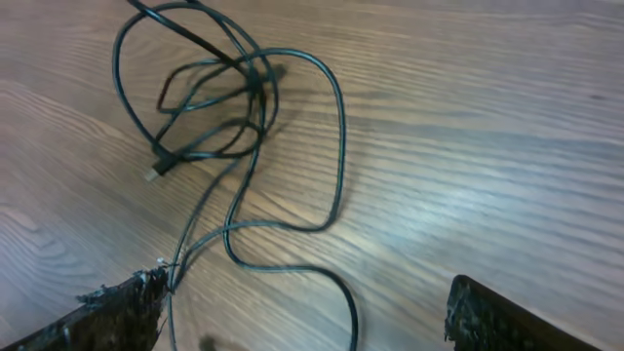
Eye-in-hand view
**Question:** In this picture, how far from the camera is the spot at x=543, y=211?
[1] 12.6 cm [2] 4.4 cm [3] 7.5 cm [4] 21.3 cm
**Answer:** [4]

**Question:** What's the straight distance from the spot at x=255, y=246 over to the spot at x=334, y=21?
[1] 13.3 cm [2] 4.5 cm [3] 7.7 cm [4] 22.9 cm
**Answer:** [4]

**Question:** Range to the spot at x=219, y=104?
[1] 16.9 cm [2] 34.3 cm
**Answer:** [2]

